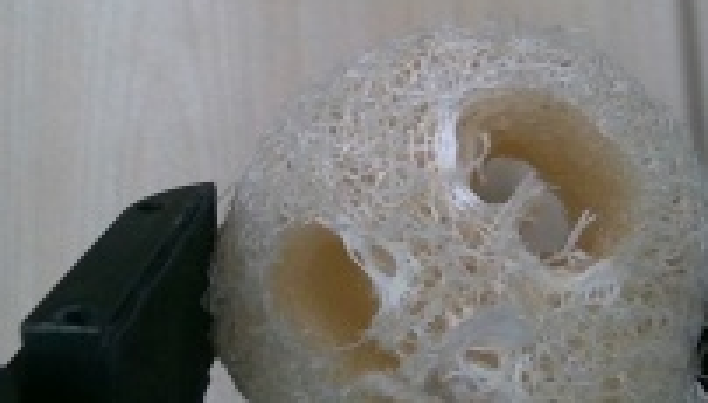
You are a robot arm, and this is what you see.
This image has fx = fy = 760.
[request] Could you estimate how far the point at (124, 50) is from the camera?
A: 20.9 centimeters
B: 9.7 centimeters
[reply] A
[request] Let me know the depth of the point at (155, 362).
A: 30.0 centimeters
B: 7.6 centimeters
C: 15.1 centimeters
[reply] B
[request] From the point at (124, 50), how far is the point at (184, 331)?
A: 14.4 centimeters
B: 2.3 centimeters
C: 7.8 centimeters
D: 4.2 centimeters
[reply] A
